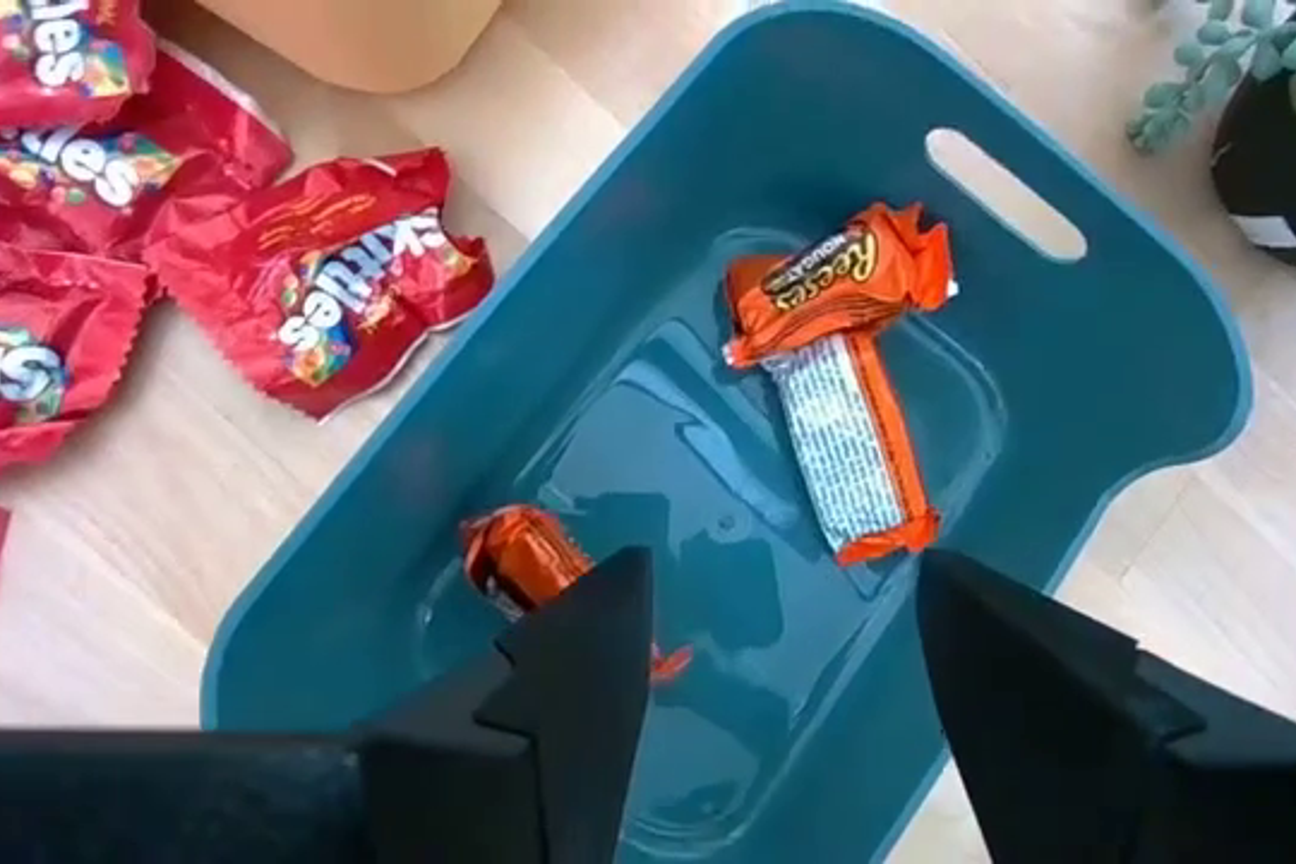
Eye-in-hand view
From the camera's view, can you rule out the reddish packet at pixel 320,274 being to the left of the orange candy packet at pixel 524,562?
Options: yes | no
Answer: no
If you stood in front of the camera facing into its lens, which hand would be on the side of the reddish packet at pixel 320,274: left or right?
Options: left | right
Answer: right
